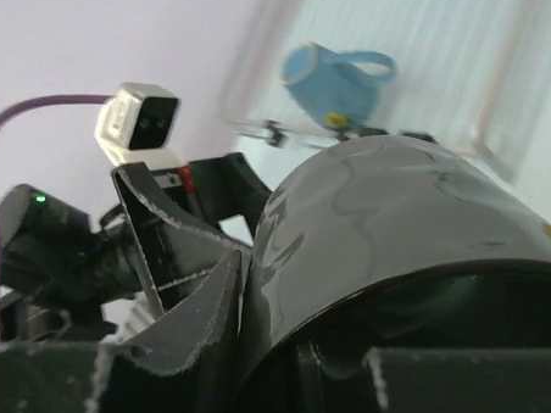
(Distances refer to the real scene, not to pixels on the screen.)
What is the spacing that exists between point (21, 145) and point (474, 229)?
705 mm

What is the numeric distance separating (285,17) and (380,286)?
2.734 feet

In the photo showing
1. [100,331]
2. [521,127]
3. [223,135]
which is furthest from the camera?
[223,135]

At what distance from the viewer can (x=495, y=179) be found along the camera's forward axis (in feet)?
1.572

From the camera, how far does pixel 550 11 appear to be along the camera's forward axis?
499mm

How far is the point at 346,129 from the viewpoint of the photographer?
55.7 cm

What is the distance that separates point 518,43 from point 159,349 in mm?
552

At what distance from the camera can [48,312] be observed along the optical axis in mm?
358

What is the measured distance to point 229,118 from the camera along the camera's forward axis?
0.833 meters

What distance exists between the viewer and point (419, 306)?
5.00 inches

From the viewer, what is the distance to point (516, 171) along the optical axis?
0.468 m

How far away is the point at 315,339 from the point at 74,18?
27.90 inches

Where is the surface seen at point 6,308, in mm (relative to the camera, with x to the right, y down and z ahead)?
(-219, 83, 380)

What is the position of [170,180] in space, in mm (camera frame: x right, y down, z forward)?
(-75, -18, 338)

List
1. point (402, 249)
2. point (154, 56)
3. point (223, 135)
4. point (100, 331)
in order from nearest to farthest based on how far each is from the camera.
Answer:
point (402, 249), point (100, 331), point (154, 56), point (223, 135)

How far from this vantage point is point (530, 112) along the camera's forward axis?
0.478 m

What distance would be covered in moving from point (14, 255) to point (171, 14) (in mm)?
543

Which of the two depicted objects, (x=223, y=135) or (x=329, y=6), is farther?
(x=223, y=135)

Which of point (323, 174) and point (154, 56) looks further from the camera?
point (154, 56)

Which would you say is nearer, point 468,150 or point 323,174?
point 323,174

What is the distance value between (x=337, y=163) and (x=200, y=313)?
55mm

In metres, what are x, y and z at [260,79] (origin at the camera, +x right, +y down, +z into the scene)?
(-0.027, -0.220, 0.827)

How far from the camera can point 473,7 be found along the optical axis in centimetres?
56.7
